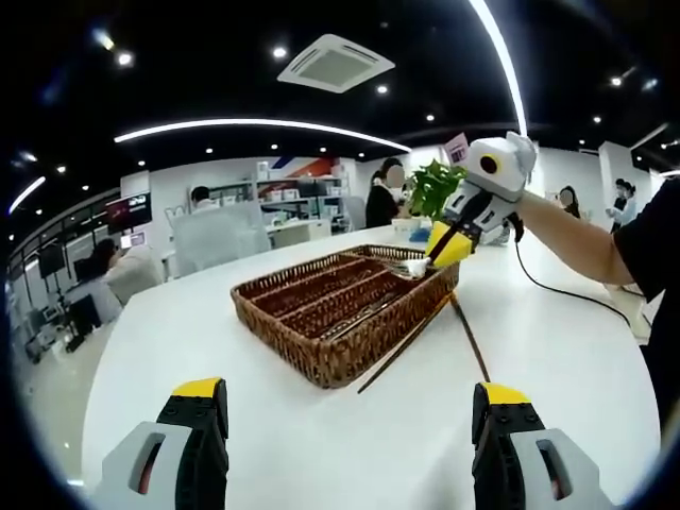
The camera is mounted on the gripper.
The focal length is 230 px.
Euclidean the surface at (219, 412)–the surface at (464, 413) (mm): 164
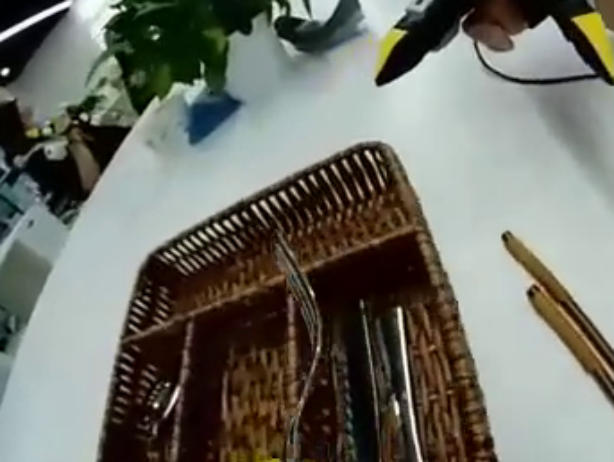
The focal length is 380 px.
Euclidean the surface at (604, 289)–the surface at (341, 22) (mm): 581
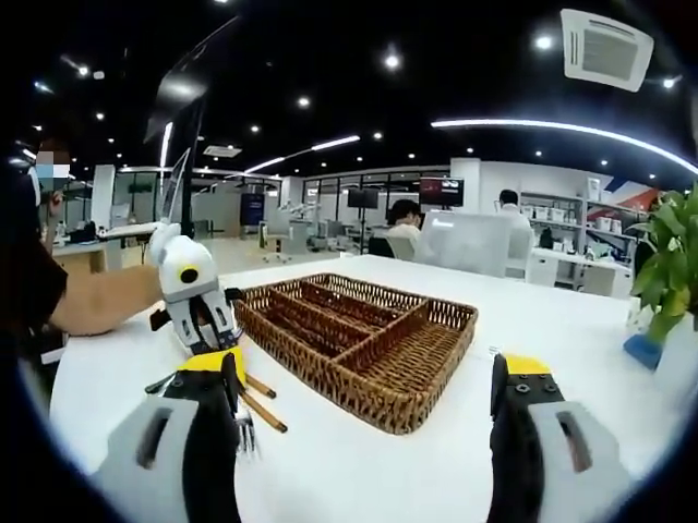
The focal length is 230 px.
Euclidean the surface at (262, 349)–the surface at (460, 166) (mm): 5416
